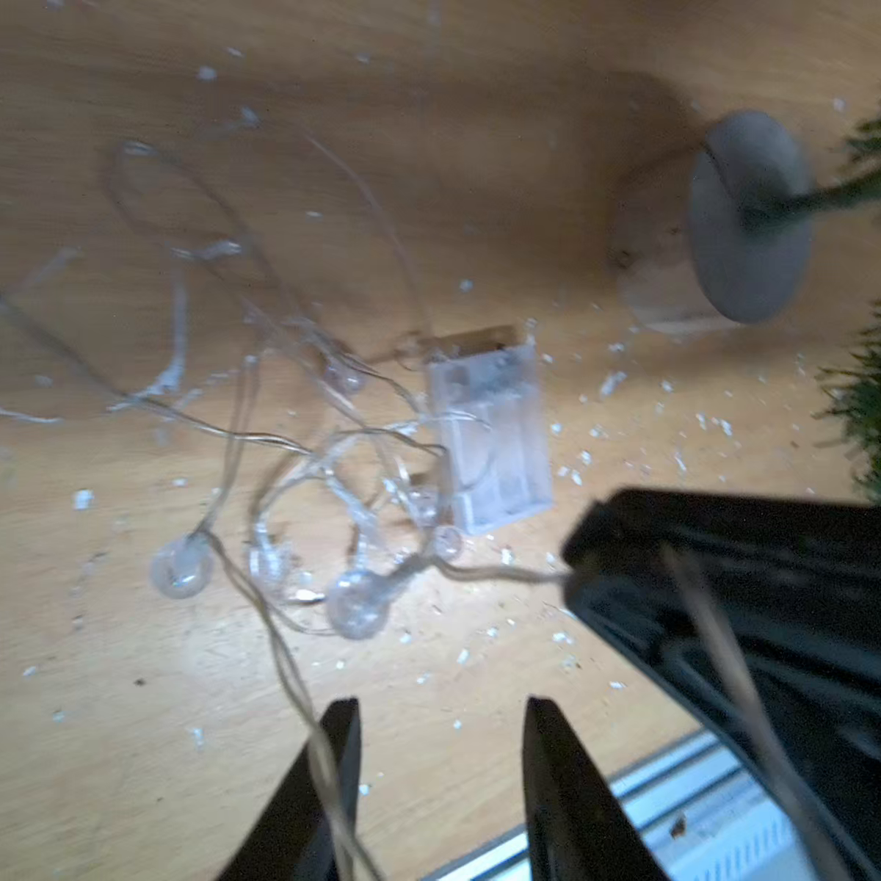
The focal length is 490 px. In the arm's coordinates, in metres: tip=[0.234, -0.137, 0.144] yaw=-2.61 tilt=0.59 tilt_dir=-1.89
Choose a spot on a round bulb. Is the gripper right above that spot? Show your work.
Round bulb: at (179, 573)
Where the gripper would land: (296, 542)
Error right in the picture ≈ -0.047 m
Error up in the picture ≈ -0.006 m
Picture right, in the arm's axes = (cos(yaw), sin(yaw)) = (cos(-2.61), sin(-2.61)) = (-0.862, -0.507)
Picture up, in the arm's axes = (-sin(yaw), cos(yaw)) = (0.507, -0.862)
Move = error right × picture right + error up × picture up = -0.047 × (-0.862, -0.507) + (-0.006) × (0.507, -0.862) = (0.037, 0.029) m
Goal = tip + move = (0.234, -0.137) + (0.037, 0.029) = (0.271, -0.108) m
Distance to move = √(0.037² + 0.029²) = 0.047 m
Lined up (within 0.02 m)? 0.047 ≥ 0.02, so no
